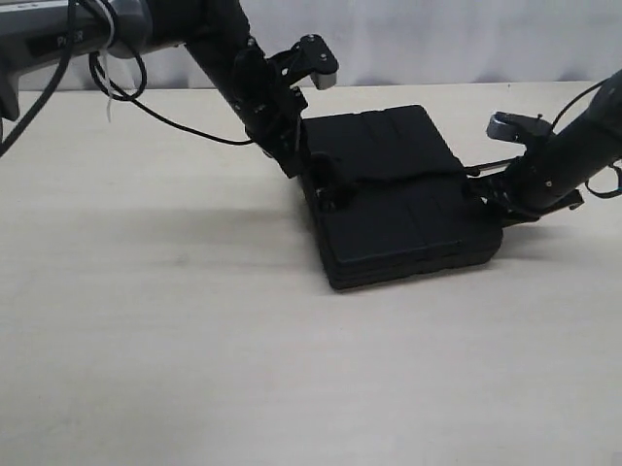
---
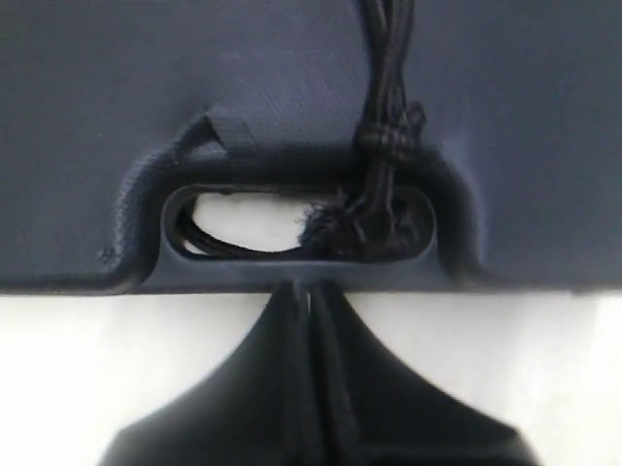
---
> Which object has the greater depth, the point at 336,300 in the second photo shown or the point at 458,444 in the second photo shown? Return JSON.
{"result": "point at 336,300 in the second photo shown"}
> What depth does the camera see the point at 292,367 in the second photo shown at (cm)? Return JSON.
{"result_cm": 7.6}
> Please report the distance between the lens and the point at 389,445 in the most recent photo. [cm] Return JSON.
{"result_cm": 5.1}
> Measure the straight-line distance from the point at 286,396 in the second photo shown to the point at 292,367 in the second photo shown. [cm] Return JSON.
{"result_cm": 1.0}
